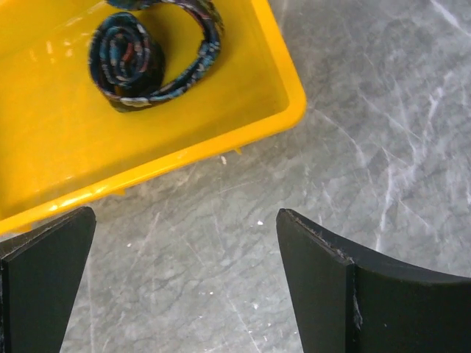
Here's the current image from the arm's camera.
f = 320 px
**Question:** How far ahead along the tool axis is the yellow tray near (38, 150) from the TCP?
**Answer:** It's 18.1 centimeters.

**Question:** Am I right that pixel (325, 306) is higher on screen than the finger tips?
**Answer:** No.

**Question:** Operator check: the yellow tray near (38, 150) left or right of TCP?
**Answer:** Looks like left.

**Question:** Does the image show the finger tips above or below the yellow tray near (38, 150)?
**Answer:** In the image, the finger tips are below the yellow tray near (38, 150).

